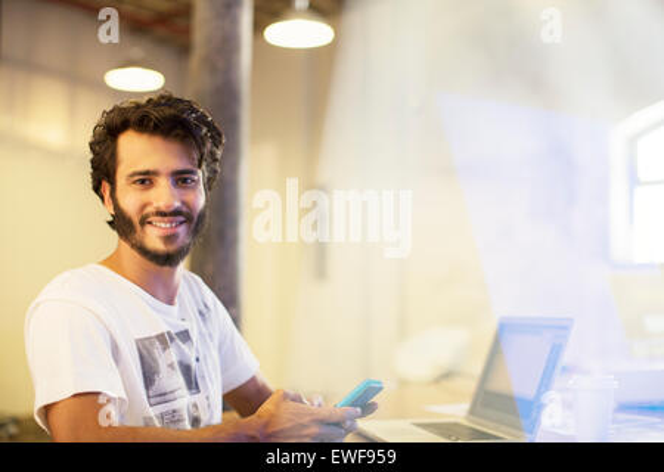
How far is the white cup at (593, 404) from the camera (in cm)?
112.5
